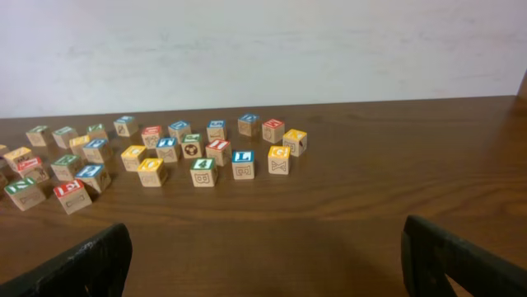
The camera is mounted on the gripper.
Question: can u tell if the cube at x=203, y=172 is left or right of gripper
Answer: left

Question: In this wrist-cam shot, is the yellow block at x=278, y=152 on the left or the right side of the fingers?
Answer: right

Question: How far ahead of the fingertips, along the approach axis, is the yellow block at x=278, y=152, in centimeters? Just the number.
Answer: 28.5

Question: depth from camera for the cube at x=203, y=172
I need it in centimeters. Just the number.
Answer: 37.2

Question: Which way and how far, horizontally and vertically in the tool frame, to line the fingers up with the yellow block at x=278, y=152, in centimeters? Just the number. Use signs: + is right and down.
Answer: [2.4, 10.0]

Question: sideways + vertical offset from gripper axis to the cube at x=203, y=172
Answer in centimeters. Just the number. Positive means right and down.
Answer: [-8.1, 11.5]

